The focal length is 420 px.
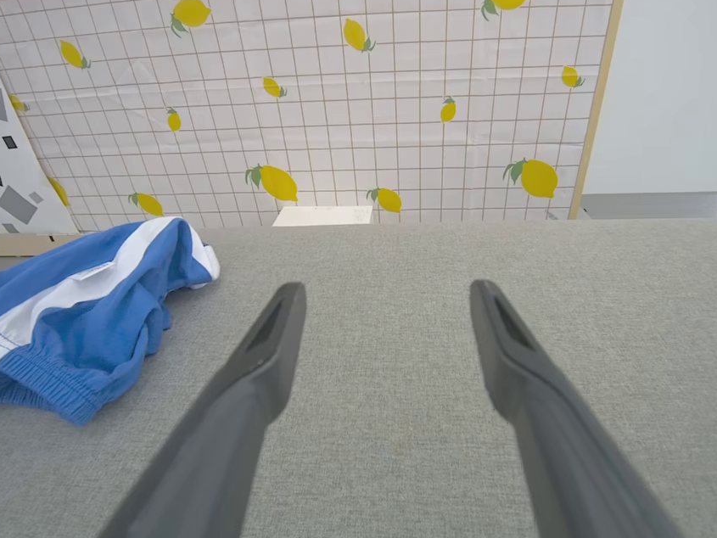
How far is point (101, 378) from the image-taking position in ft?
0.822

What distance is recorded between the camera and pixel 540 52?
2.556 feet

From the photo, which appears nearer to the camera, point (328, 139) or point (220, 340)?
point (220, 340)

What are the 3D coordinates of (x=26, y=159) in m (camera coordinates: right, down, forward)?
(-0.818, -0.269, 1.018)

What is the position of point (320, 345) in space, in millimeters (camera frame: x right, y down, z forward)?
(-28, 55, 301)

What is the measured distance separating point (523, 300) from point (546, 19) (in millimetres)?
678

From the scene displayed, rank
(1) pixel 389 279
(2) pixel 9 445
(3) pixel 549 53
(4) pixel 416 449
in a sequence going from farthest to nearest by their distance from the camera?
1. (3) pixel 549 53
2. (1) pixel 389 279
3. (2) pixel 9 445
4. (4) pixel 416 449

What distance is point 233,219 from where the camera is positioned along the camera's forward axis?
3.447 feet

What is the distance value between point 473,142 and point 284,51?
42.9 centimetres

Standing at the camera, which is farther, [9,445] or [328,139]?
[328,139]

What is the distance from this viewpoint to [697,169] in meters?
1.027

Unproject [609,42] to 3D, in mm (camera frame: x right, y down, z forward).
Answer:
(471, -428, 757)

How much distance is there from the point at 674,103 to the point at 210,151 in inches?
43.08

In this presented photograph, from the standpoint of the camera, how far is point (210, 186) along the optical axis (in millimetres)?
1015

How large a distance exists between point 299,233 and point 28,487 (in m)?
0.306

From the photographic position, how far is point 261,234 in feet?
1.524

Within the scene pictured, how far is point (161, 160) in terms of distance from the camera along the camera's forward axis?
0.987 m

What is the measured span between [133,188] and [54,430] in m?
0.905

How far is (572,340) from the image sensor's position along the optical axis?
286 mm

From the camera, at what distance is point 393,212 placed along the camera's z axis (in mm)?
1004

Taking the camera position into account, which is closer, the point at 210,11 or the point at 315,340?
the point at 315,340

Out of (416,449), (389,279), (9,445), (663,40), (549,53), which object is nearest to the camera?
(416,449)

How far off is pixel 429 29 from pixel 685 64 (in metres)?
0.617
